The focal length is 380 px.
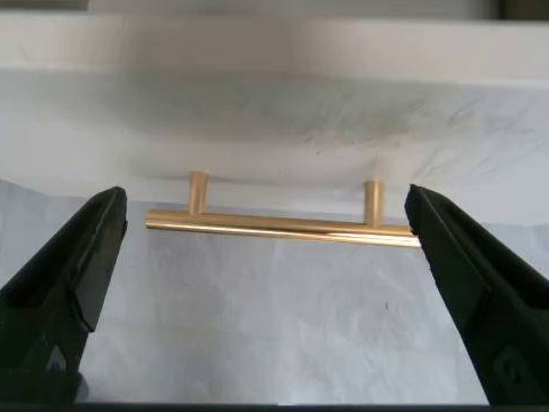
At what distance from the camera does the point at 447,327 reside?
0.642 metres

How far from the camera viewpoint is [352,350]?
2.109 feet

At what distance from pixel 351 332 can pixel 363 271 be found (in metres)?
0.104

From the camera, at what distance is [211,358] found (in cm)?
64.4

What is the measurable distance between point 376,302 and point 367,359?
3.86 inches

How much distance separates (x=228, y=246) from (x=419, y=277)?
32.9 cm

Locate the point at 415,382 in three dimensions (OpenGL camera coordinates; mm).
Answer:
(235, -298, -645)

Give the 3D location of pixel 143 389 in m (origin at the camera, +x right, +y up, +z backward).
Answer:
(-0.233, -0.326, -0.636)

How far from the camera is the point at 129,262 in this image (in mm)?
644

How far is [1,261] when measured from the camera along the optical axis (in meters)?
0.651

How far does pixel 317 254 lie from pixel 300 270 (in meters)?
0.041

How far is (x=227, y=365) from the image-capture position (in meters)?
0.644

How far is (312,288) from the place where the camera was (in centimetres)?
64.9

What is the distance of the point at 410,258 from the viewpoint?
2.151 ft

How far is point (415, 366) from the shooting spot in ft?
2.111

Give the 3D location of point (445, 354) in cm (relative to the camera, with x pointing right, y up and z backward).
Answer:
(28.0, -24.6, -63.9)

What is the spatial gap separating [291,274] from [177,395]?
0.954 feet

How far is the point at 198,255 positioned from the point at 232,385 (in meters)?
0.235
